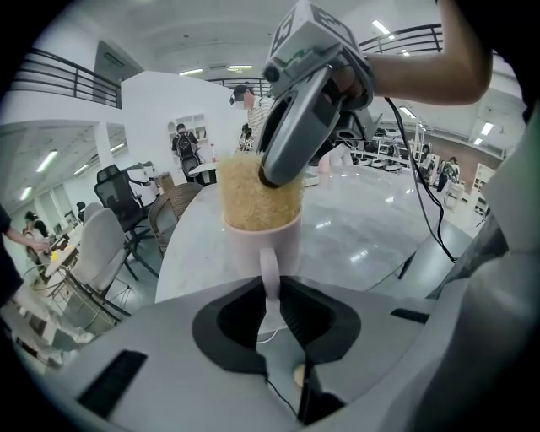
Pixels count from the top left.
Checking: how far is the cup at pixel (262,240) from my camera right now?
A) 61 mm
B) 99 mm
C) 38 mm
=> B
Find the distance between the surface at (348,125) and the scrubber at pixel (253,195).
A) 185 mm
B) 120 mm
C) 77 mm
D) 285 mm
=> B
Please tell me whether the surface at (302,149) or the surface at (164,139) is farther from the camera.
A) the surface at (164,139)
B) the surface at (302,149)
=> A
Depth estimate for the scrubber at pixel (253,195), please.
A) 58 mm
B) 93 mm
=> B
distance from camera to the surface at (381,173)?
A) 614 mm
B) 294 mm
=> A
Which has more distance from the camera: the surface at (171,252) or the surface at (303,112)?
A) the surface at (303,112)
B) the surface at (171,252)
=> B
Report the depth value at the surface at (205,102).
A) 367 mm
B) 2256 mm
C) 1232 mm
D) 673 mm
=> B
